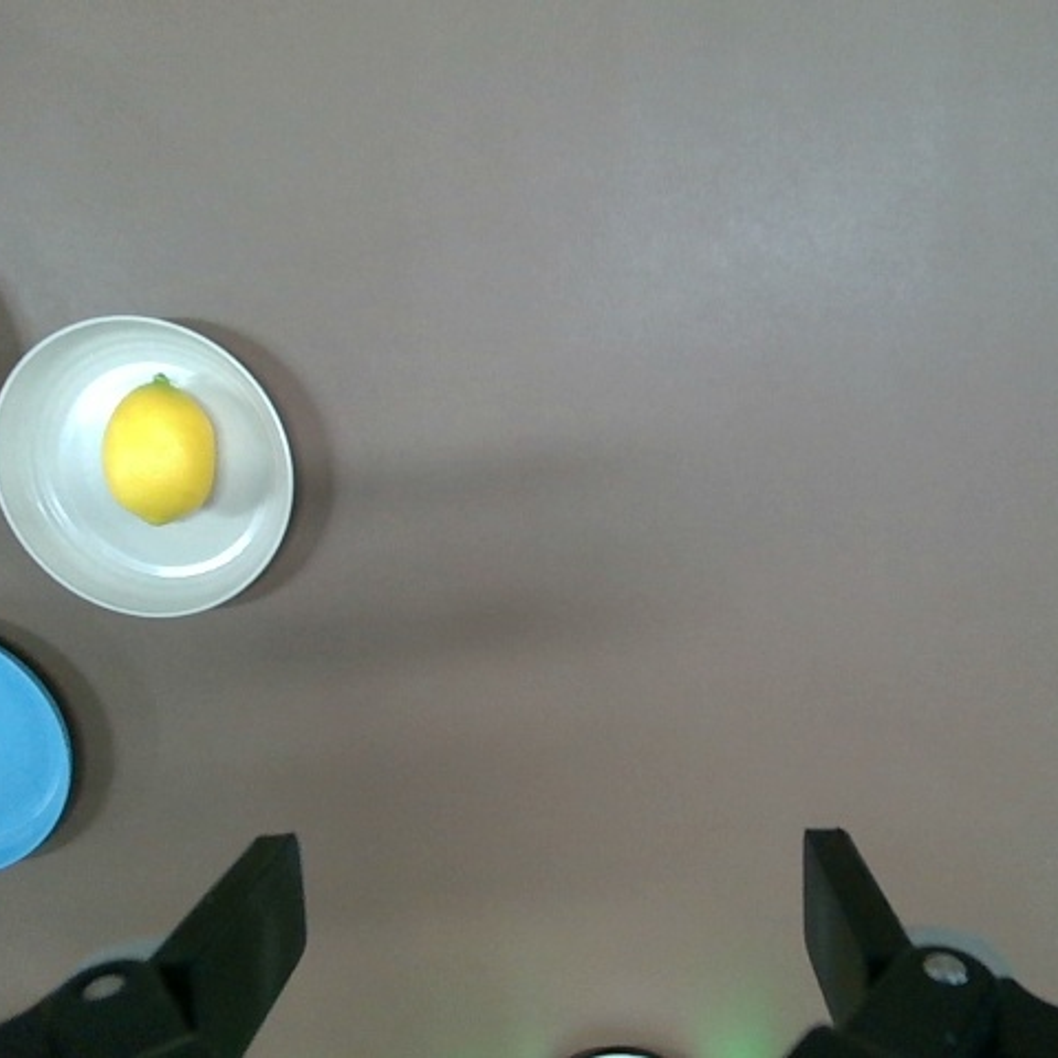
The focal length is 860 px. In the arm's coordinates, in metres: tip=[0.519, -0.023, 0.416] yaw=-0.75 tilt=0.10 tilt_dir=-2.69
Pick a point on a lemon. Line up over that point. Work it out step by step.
Lemon: at (157, 441)
Where the gripper would land: (612, 489)
Gap right in the picture ≈ -0.269 m
Gap up in the picture ≈ 0.042 m
Picture right, in the arm's axes = (cos(yaw), sin(yaw)) = (cos(-0.75), sin(-0.75)) = (0.732, -0.682)
Picture up, in the arm's axes = (-sin(yaw), cos(yaw)) = (0.682, 0.732)
Move = gap right × picture right + gap up × picture up = -0.269 × (0.732, -0.682) + 0.042 × (0.682, 0.732) = (-0.168, 0.214) m
New position = tip + move = (0.519, -0.023) + (-0.168, 0.214) = (0.351, 0.191) m
Distance to move = √((-0.168)² + 0.214²) = 0.272 m
Lined up before the move (within 0.02 m)? 0.272 ≥ 0.02, so no
